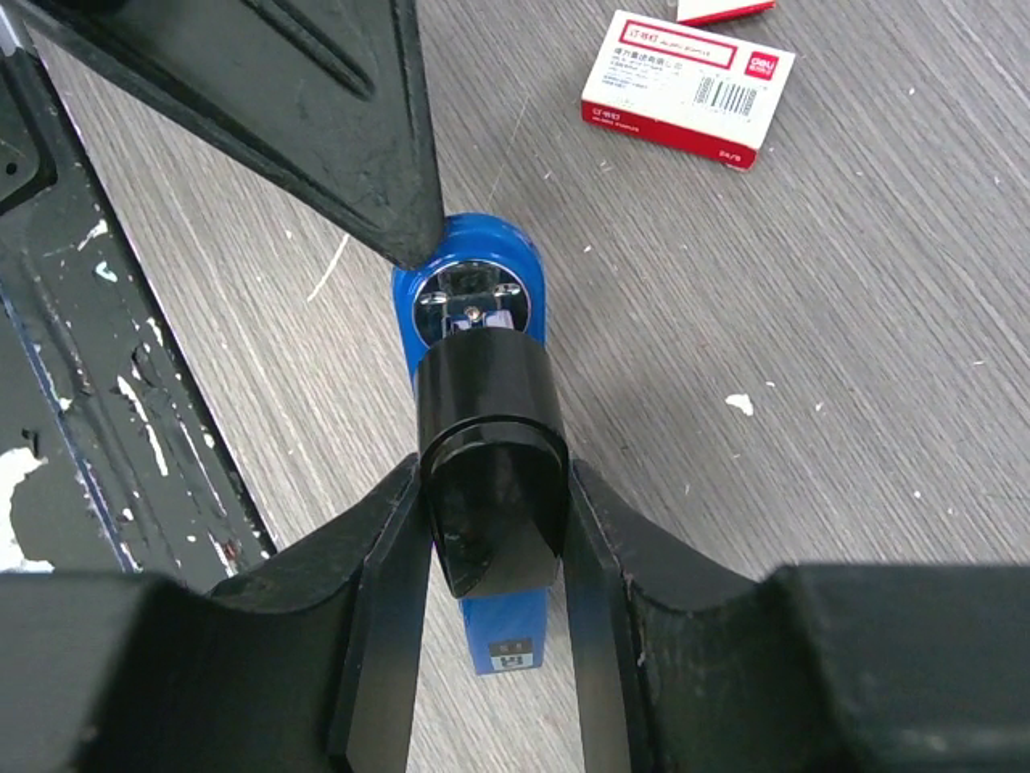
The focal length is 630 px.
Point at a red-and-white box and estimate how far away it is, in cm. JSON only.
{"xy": [699, 92], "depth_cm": 22.8}
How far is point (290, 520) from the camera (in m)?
0.262
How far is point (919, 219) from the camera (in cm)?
22.8
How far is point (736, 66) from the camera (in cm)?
22.6
